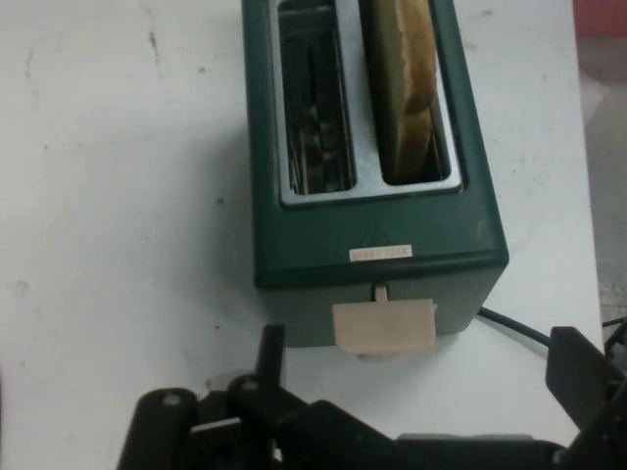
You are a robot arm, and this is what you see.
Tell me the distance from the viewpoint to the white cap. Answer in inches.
White cap not visible.
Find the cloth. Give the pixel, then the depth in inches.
No cloth in this image.
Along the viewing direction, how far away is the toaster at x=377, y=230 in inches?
11.7
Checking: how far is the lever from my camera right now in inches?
12.2
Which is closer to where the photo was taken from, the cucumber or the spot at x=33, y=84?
Cucumber not visible.
